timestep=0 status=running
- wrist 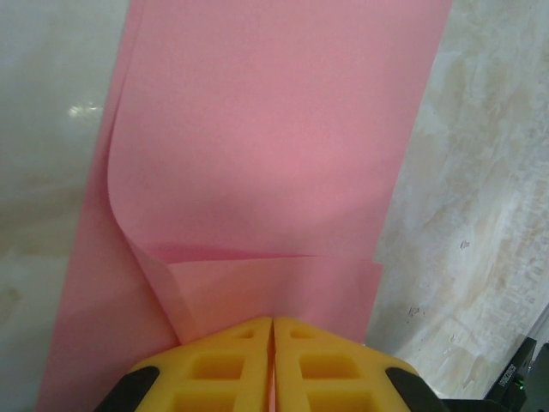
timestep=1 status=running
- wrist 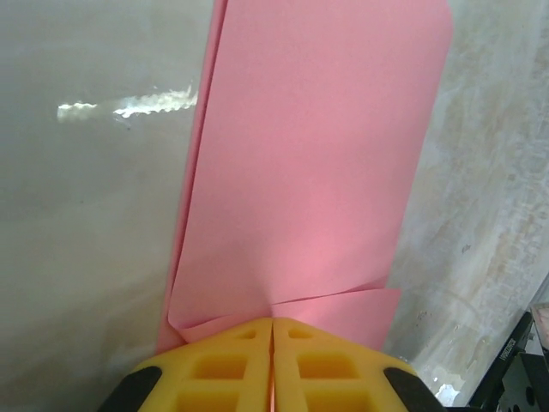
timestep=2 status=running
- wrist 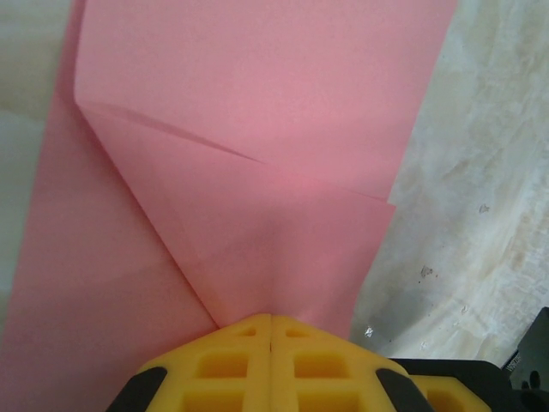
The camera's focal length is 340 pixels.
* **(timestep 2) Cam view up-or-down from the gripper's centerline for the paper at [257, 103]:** Up
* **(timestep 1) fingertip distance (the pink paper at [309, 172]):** 0.045 metres
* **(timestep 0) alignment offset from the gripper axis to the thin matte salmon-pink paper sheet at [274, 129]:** Right by 0.000 metres, up by 0.054 metres
